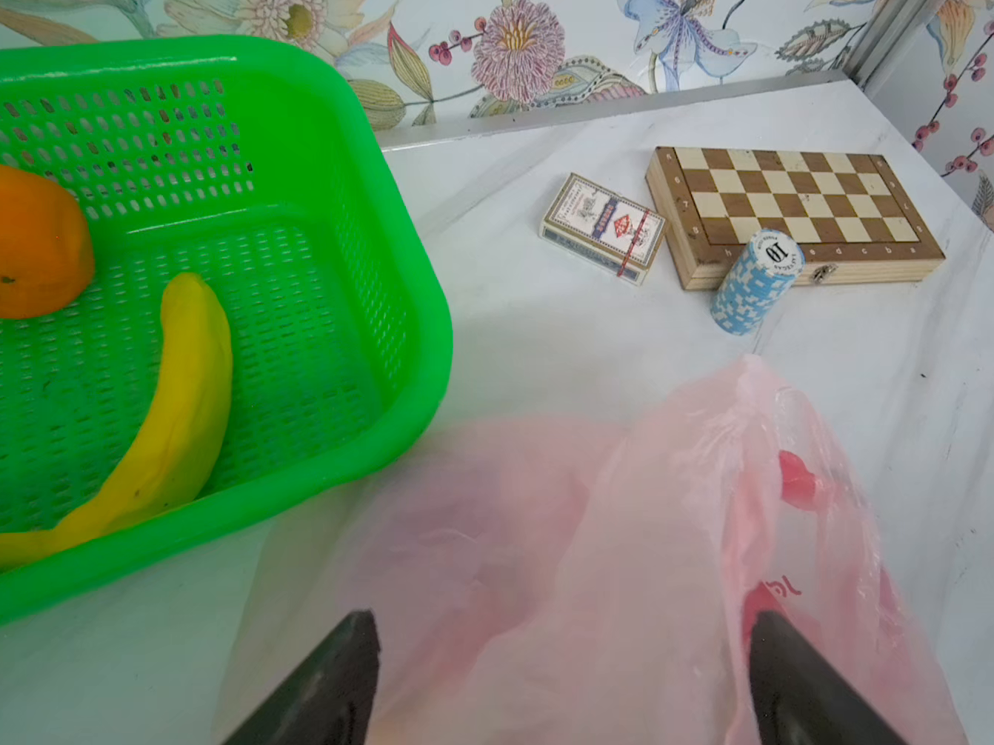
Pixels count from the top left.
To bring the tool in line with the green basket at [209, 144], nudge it left.
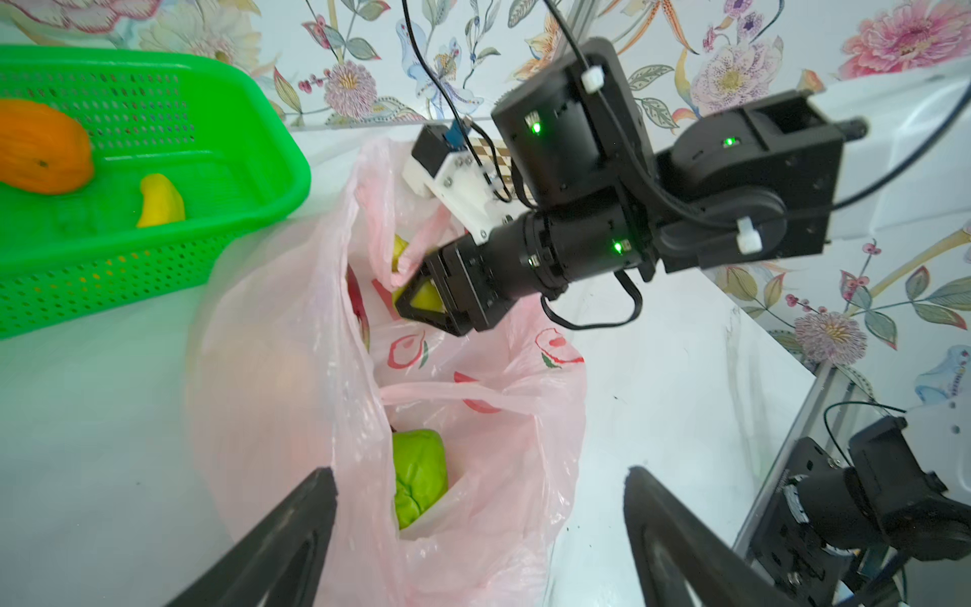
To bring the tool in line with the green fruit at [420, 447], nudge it left.
